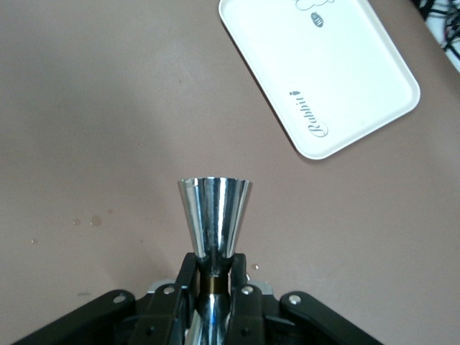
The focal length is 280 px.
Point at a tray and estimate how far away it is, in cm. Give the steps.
Location: (331, 72)
Endpoints: (261, 87), (378, 19)
Apparent size = √((378 − 261)² + (87 − 19)²) = 135 px
True size ≈ 22.2 cm
Distance from the camera = focal length × true size ÷ apparent size = 280 × 22.2 ÷ 135 = 46.0 cm
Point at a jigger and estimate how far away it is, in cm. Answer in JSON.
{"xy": [213, 200], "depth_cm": 14.0}
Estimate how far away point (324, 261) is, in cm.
41.7
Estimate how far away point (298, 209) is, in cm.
42.3
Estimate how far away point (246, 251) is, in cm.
41.7
